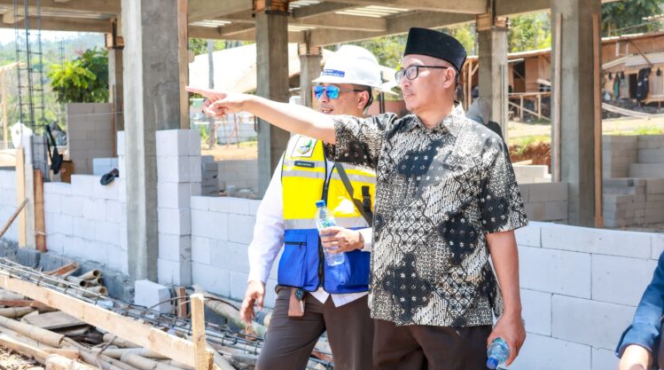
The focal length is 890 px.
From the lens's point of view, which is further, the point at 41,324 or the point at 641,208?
the point at 641,208

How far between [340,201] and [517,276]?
0.98 m

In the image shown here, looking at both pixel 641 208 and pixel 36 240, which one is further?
pixel 641 208

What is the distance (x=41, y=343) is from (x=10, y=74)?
61758 millimetres

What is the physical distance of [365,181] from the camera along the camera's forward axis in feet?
11.8

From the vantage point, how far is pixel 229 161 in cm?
1911

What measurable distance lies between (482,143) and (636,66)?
24.4 meters

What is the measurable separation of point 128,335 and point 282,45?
469 inches

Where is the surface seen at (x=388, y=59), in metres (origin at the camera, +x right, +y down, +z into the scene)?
(2.57, -5.70, 40.10)

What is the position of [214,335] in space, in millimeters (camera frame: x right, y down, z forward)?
(-903, 1163, 6838)

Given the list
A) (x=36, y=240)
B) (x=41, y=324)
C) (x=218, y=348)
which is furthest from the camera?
(x=36, y=240)

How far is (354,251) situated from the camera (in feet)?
11.5

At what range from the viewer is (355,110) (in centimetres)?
368

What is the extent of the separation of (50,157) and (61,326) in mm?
5841

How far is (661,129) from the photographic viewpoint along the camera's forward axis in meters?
22.6

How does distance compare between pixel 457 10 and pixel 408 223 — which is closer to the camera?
pixel 408 223

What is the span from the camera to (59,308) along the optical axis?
21.3 feet

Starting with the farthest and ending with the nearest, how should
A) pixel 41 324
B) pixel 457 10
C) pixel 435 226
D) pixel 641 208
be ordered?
pixel 457 10
pixel 641 208
pixel 41 324
pixel 435 226

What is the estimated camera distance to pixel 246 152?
31.9m

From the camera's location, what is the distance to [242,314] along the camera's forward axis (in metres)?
3.65

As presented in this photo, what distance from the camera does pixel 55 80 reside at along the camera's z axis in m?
25.7

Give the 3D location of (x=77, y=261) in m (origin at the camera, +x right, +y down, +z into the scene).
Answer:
(-3.00, 0.90, 10.46)

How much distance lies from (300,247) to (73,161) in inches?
620
